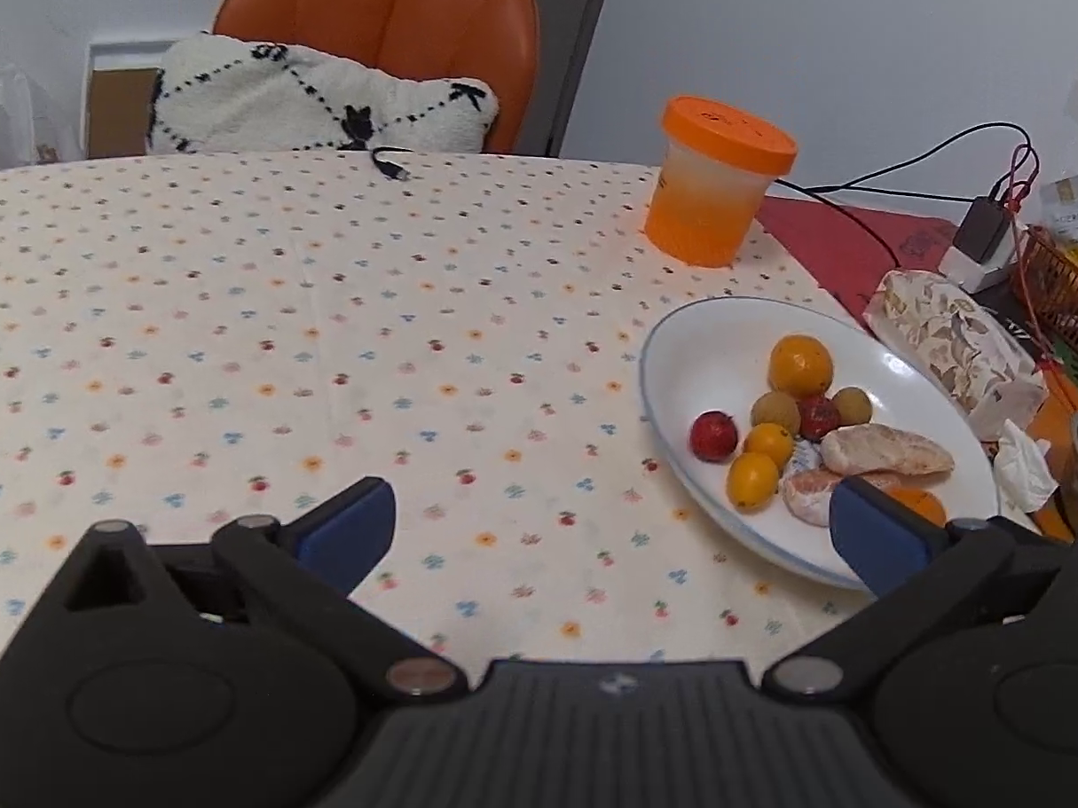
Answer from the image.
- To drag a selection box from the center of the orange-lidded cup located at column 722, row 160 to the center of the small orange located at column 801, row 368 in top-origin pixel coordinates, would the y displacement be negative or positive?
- Positive.
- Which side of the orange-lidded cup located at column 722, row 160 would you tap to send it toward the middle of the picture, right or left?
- Right.
